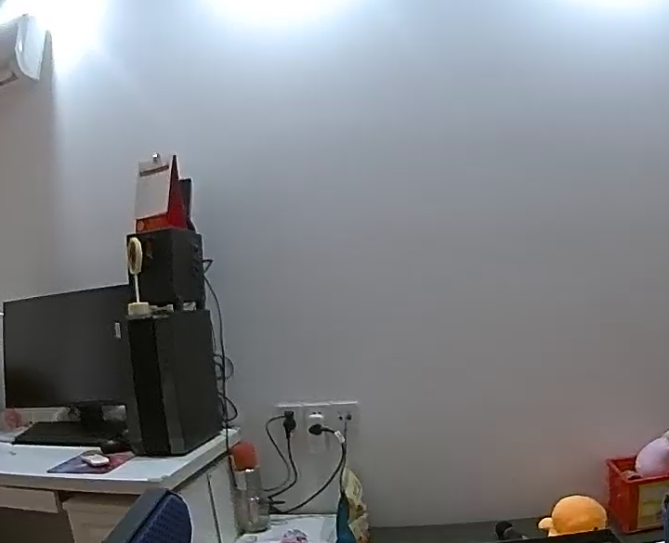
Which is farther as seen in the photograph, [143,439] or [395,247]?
[395,247]

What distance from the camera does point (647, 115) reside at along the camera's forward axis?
1.533m

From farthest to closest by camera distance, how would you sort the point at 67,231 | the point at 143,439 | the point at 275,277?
1. the point at 67,231
2. the point at 275,277
3. the point at 143,439

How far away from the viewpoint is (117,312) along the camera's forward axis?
1618mm

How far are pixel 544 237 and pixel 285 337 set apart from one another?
81.1 centimetres

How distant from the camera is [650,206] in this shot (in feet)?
4.968

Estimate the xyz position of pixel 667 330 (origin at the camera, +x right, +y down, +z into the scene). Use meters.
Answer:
(0.978, 0.163, 1.480)

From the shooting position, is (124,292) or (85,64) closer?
(124,292)

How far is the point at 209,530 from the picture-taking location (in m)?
1.344

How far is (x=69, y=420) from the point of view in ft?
5.616

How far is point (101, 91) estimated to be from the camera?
1.883 metres

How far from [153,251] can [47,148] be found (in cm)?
84.4

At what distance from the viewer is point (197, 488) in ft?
4.386

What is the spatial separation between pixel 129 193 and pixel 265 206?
492 millimetres

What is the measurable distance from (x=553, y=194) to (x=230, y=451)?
1.188m

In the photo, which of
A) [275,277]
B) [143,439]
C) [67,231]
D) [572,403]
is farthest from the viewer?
[67,231]

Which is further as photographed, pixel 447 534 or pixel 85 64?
pixel 85 64

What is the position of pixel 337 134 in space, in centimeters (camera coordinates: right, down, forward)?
(0.3, -41.5, 170.0)

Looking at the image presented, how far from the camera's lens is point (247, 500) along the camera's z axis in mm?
1533

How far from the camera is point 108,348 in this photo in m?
1.614

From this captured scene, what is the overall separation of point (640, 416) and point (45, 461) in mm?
1704

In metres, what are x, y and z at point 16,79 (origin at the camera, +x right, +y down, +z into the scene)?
(-1.256, -0.759, 1.894)

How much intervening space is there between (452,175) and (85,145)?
1.271 metres
